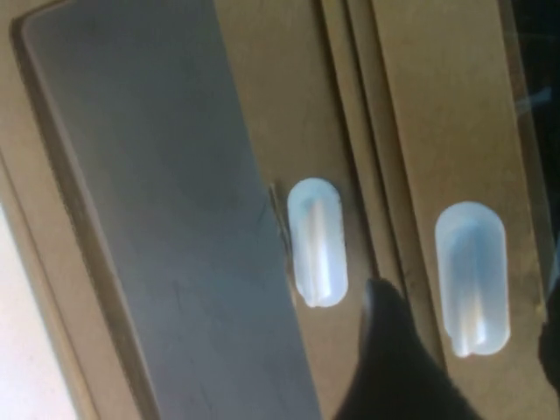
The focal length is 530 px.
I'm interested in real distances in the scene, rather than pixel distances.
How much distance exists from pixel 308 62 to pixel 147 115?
6.5 centimetres

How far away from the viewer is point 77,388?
219 mm

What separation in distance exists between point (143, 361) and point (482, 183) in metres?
0.145

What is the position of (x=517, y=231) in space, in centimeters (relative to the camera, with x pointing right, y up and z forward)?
(5.8, -0.4, 12.6)

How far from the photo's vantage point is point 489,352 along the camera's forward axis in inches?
5.17

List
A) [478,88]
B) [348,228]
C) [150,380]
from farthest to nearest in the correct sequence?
[150,380]
[348,228]
[478,88]

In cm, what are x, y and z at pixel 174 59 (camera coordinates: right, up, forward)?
(-3.2, 5.1, 17.4)

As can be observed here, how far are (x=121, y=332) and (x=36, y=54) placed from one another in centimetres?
10.7

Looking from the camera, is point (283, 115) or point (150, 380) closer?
point (283, 115)

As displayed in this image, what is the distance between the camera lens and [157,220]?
19.1 cm

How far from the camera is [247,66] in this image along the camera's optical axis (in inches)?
5.97

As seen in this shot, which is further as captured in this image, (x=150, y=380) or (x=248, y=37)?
(x=150, y=380)

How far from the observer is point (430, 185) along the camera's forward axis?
132 mm

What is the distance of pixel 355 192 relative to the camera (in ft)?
0.494

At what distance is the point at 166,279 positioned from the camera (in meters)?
0.196

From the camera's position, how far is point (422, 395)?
70 mm

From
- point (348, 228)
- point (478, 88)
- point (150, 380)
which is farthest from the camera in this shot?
point (150, 380)

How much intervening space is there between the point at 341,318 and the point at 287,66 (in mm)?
79

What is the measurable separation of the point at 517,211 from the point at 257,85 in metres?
0.077

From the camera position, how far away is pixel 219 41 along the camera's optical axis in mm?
167

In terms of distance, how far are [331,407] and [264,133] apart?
3.70 inches

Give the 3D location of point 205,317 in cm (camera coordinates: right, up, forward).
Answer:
(-2.5, -3.7, 19.4)
